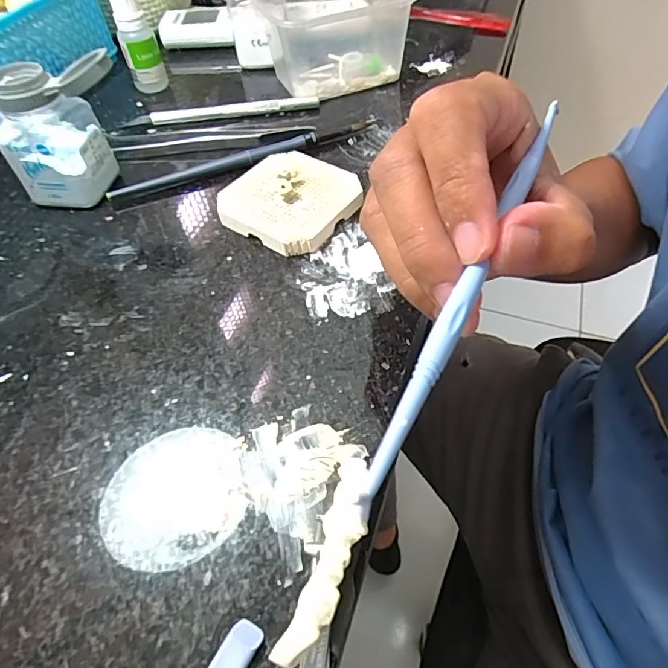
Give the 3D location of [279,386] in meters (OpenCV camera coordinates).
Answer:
(-0.022, 0.021, 0.201)

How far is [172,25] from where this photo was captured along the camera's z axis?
381 millimetres

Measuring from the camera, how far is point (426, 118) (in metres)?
0.129

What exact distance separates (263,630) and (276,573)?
15mm

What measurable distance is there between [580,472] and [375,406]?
0.243 m

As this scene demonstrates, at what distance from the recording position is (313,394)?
0.198 meters

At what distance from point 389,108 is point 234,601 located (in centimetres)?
30.3

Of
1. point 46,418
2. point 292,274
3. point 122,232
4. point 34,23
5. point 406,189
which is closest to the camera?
point 406,189

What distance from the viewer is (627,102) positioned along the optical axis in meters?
0.960

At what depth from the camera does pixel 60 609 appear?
159 mm

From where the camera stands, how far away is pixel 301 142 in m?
0.293

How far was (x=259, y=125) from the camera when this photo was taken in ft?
1.091

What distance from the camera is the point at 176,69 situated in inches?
15.93

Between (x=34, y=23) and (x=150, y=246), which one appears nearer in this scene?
(x=150, y=246)

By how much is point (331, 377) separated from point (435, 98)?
0.115m

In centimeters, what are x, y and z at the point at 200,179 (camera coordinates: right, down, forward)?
(-8.0, -9.4, 28.4)

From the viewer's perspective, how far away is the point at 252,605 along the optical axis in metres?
0.156

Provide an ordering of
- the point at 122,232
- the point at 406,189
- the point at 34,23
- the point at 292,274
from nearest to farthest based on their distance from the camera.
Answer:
the point at 406,189 → the point at 292,274 → the point at 122,232 → the point at 34,23

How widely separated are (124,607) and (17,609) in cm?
3.4

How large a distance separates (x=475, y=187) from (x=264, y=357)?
119mm

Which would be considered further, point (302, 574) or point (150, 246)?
point (150, 246)

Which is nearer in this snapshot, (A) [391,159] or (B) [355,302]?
(A) [391,159]

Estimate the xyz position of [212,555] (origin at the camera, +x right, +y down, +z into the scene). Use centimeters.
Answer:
(-4.0, 7.2, 16.5)
